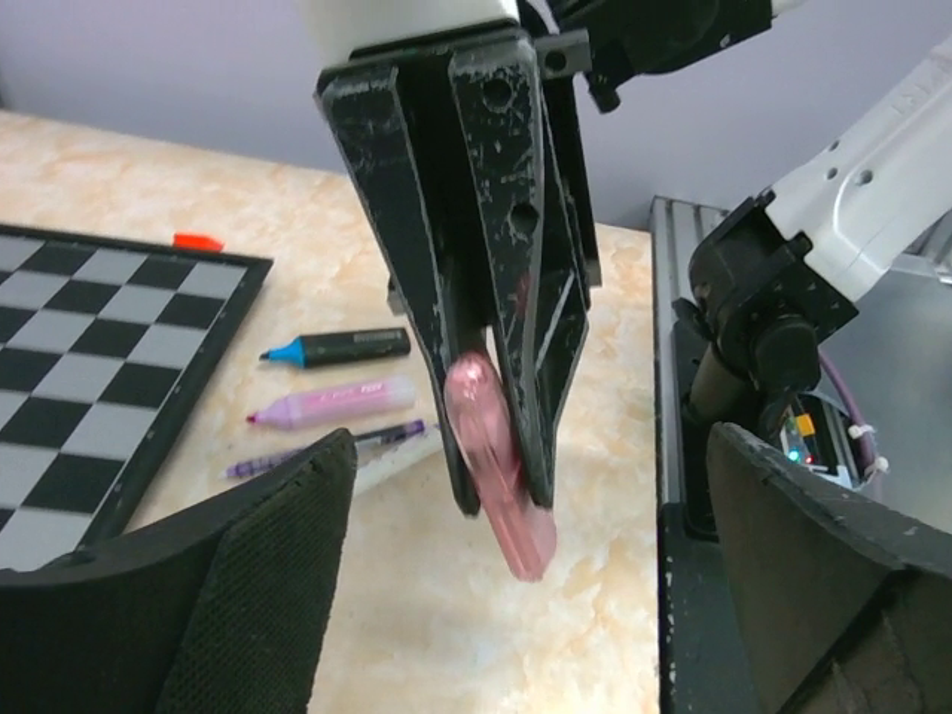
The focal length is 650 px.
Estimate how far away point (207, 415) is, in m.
0.396
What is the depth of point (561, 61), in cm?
17.8
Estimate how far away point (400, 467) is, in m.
0.380
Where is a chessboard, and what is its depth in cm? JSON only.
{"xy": [67, 330], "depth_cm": 40.2}
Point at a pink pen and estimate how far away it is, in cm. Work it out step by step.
Pixel: (369, 397)
Endpoints: (247, 419), (414, 390)
Size in pixels = √((414 - 247)² + (419 - 390)²) = 169 px
Real size ≈ 10.4 cm
Depth = focal length · real size / size in pixels = 650 · 10.4 / 169 = 40.0 cm
